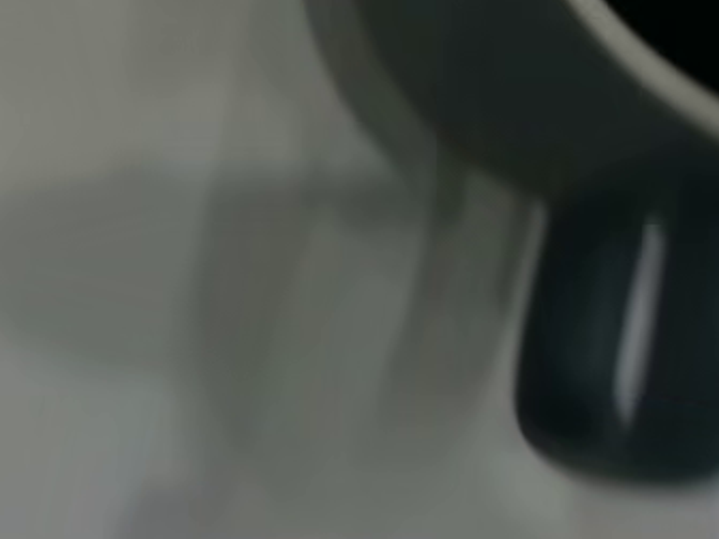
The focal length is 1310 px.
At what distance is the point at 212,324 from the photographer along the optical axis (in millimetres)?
228

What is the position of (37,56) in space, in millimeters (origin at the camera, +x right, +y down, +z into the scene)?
(-54, -36, 224)

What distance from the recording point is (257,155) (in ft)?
0.75

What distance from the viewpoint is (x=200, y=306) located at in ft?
0.75

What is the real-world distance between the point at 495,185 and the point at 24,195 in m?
0.08

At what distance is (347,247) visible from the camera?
9.01 inches

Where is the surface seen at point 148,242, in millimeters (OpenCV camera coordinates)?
(-36, -5, 226)

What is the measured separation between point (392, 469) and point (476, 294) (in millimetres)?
34

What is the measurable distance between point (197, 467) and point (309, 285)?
0.124 feet

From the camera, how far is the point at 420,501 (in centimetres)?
23.1

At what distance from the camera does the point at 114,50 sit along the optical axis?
0.738ft

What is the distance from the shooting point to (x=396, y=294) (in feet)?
0.75

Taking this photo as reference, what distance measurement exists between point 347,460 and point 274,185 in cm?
5.0

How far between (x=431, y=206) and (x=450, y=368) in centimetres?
2.9

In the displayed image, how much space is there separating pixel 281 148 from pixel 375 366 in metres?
0.04

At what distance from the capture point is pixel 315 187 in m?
0.23

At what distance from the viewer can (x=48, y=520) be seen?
0.744 ft

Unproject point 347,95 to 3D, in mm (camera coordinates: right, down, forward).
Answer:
(-2, -30, 227)
